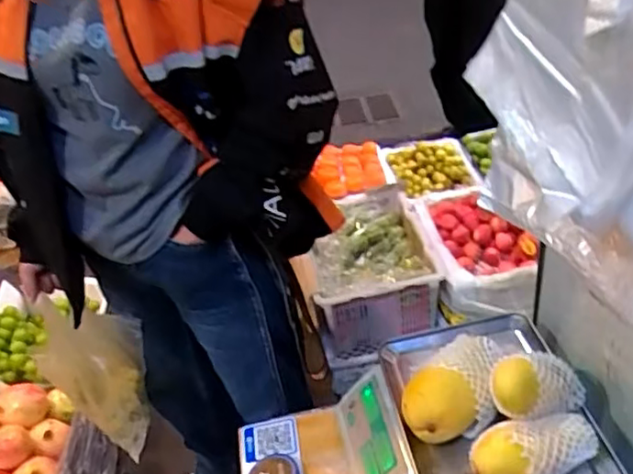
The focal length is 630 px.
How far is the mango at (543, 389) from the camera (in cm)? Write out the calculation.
Opposite edges: (489, 388), (584, 388)
Actual size ≈ 11.9 cm
Size in the image = 584 - 489 = 95 px
Depth = focal length · actual size / size in the image = 630 · 11.9 / 95 = 78.9 cm
